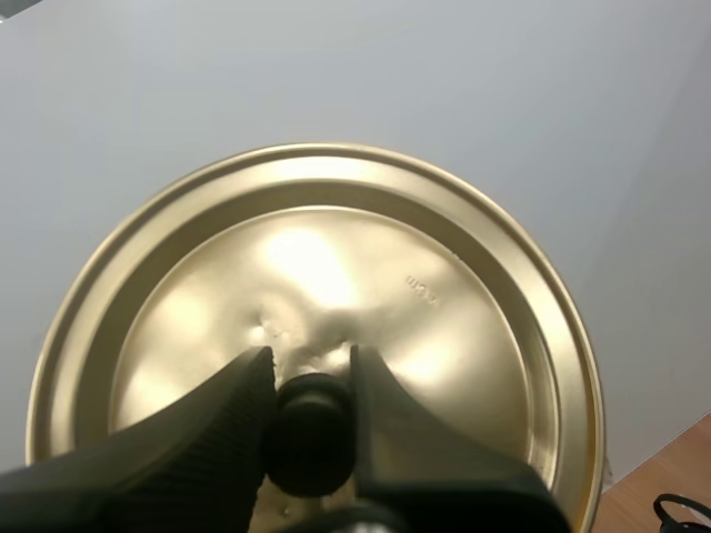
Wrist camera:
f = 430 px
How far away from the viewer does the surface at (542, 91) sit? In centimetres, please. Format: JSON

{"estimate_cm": 41.6}

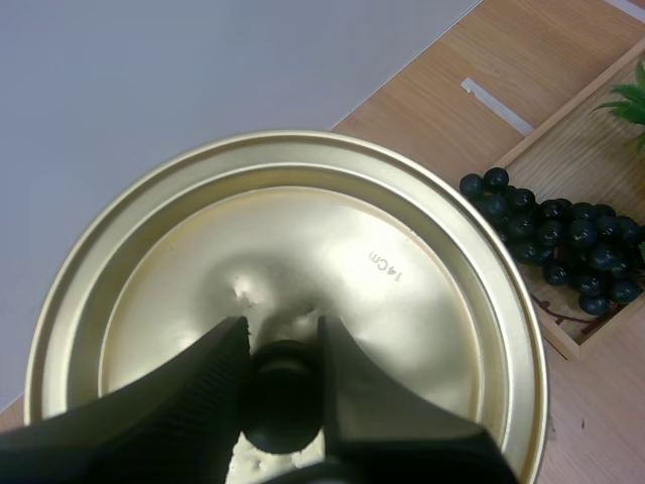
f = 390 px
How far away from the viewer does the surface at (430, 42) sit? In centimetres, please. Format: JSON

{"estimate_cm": 42.2}

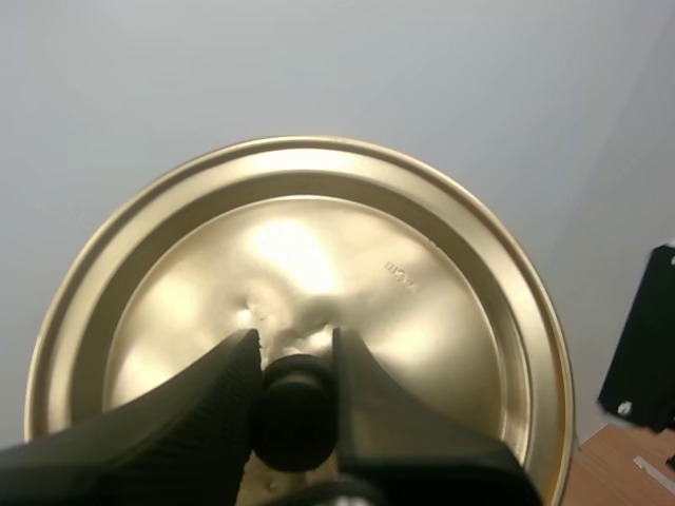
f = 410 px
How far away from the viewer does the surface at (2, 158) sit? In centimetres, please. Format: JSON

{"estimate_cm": 31.6}

